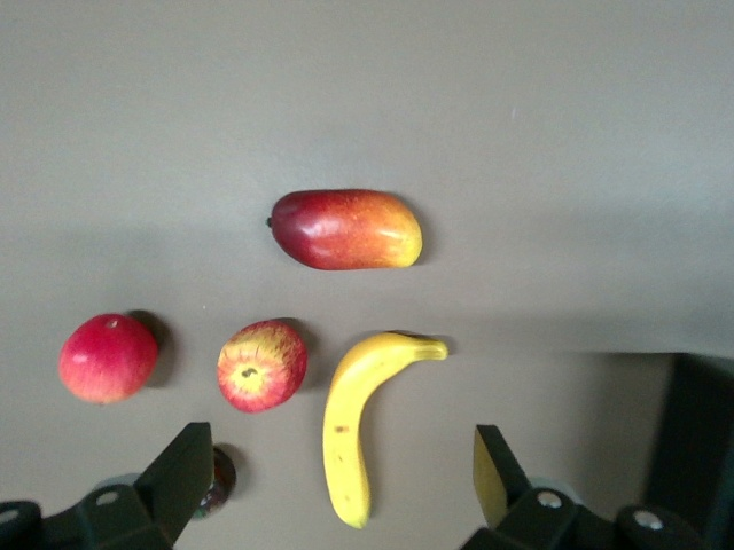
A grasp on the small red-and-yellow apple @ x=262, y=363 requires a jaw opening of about 8 cm.
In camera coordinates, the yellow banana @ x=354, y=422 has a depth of 37 cm.
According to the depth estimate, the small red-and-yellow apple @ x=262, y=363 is 35 cm from the camera.
